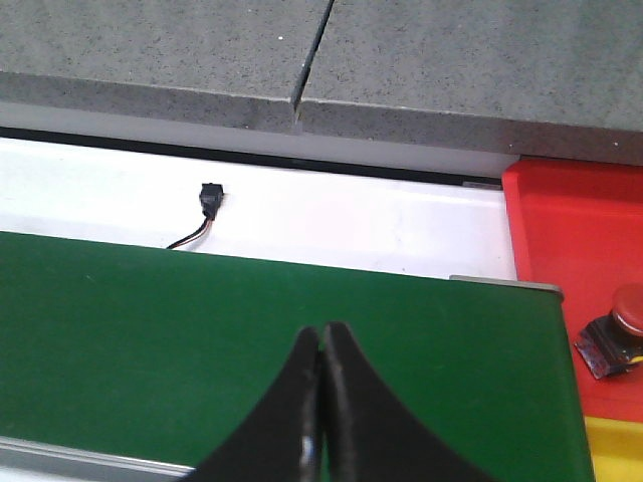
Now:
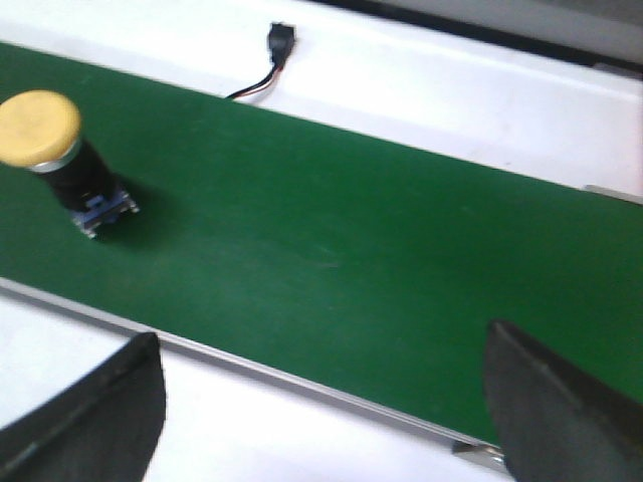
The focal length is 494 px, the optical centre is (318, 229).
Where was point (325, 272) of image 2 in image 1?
[249, 376]
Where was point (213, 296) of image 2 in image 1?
[155, 412]
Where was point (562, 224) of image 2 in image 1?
[435, 308]
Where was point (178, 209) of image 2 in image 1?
[123, 343]
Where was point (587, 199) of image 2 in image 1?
[451, 286]
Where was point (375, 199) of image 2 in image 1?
[287, 310]
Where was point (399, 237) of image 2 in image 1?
hidden
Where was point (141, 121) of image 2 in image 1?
[91, 275]
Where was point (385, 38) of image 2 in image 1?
[295, 184]
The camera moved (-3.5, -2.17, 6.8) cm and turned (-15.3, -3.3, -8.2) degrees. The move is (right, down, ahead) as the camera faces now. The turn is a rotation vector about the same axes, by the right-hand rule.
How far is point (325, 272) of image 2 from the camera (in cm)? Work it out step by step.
Same point in image 1: (249, 376)
Lens distortion: small
Corrected for the turn = (249, 376) rotated by (15.3, 3.3, 8.2) degrees = (270, 231)
Parallax in x = 270 − 325 = -55 px
Pixels from centre = 270 − 318 = -48 px
Depth = (focal length × move right − pixels from centre × move ahead) / parallax = (494 × (-3.5) − (-48) × 6.8) / (-55) = (-1729 − (-326.4)) / (-55) = -1402.6 / (-55) = 25.5 cm
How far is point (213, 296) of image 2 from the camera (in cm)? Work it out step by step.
Same point in image 1: (155, 412)
Lens distortion: small
Corrected for the turn = (155, 412) rotated by (15.3, 3.3, 8.2) degrees = (180, 250)
Parallax in y = 250 − 296 = -46 px
Pixels from centre = 250 − 229 = 21 px
Depth = (focal length × move down − pixels from centre × move ahead) / parallax = (494 × (-2.17) − 21 × 6.8) / (-46) = (-1071.98 − 142.8) / (-46) = -1214.78 / (-46) = 26.4 cm
